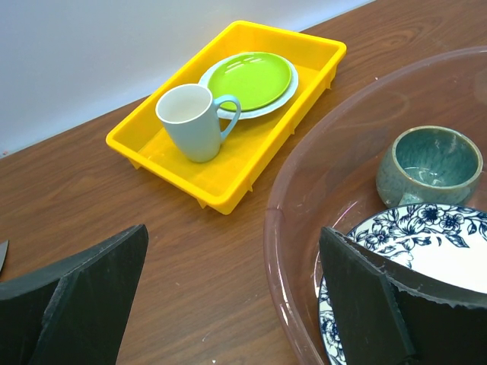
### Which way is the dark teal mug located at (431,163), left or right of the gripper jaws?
Right, judging by the image.

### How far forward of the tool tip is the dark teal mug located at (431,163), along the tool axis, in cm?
I'd say 19.6cm.

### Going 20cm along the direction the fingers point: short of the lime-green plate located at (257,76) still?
Yes

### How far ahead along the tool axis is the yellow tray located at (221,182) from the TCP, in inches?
Approximately 9.1in.

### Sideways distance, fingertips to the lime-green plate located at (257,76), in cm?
Close to 2.7cm to the right.

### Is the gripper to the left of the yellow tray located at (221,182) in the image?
No

